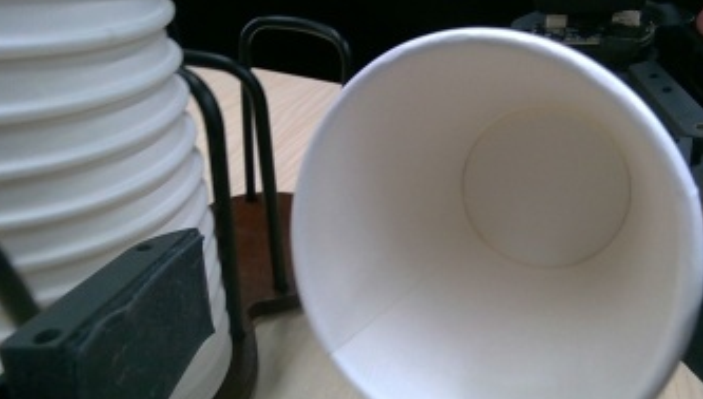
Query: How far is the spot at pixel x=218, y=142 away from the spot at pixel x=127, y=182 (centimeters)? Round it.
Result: approximately 4 centimeters
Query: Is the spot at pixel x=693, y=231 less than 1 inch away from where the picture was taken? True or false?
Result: false
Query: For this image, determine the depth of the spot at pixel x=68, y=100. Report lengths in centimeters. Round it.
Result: approximately 10 centimeters
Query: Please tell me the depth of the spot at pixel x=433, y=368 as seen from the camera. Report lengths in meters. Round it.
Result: approximately 0.11 meters
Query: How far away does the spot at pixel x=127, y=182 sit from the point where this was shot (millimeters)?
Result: approximately 123 millimeters
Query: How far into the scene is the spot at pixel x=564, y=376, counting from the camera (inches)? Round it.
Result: approximately 4 inches
